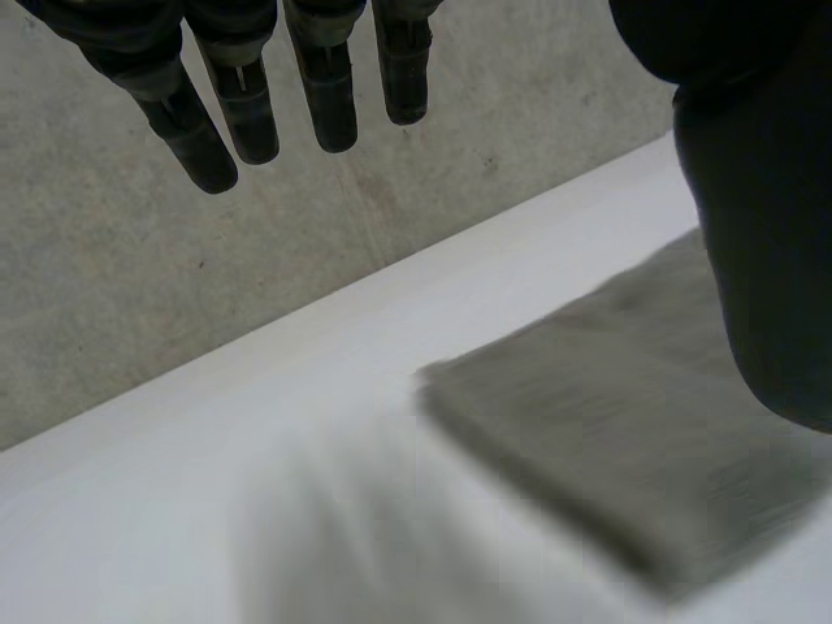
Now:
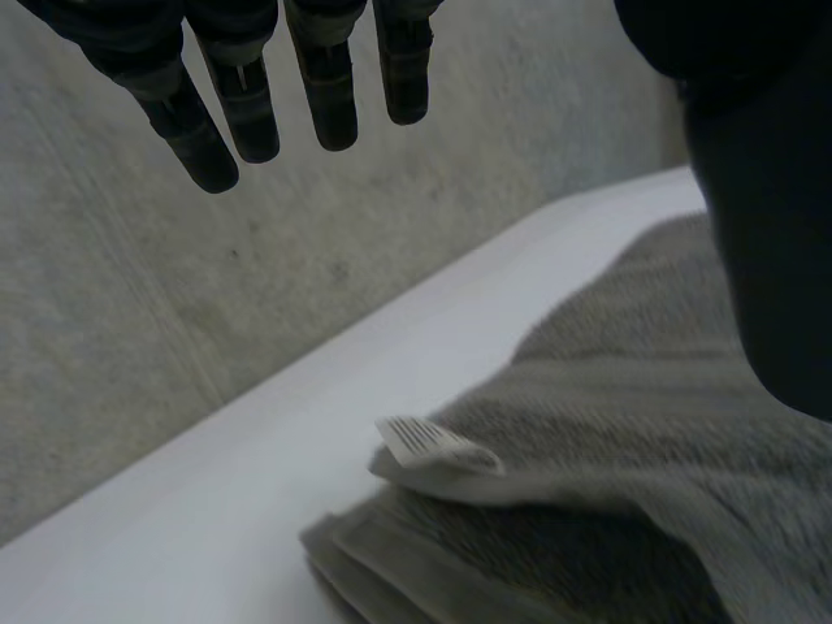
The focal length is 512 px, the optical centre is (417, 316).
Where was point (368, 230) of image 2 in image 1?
[521, 128]
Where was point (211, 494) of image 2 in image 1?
[402, 319]
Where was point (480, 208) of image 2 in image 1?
[627, 119]
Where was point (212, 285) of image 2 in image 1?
[387, 161]
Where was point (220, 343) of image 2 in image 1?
[387, 214]
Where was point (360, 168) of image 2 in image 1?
[523, 66]
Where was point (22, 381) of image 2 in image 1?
[244, 221]
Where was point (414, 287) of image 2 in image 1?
[553, 188]
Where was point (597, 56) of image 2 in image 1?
out of view
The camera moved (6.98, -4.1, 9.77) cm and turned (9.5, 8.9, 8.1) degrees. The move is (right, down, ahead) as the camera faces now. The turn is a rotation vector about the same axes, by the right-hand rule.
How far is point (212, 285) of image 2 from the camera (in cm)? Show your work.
Match in image 1: (387, 161)
Lens distortion: small
With the camera's turn undone = (387, 161) rotated by (-9.5, -8.9, -8.1) degrees = (293, 259)
Shift in x = 293 - 212 = 81 px
Pixels from centre = 293 - 417 = -124 px
Depth = (focal length * move right - pixels from centre * move ahead) / shift = (512 * 6.98 - (-124) * 9.77) / 81 = (3573.76 - (-1211.48)) / 81 = 4785.24 / 81 = 59.1 cm
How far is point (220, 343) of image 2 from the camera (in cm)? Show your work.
Match in image 1: (387, 214)
Lens distortion: small
With the camera's turn undone = (387, 214) rotated by (-9.5, -8.9, -8.1) degrees = (299, 310)
Shift in x = 299 - 220 = 79 px
Pixels from centre = 299 - 417 = -118 px
Depth = (focal length * move right - pixels from centre * move ahead) / shift = (512 * 6.98 - (-118) * 9.77) / 79 = (3573.76 - (-1152.86)) / 79 = 4726.62 / 79 = 59.8 cm
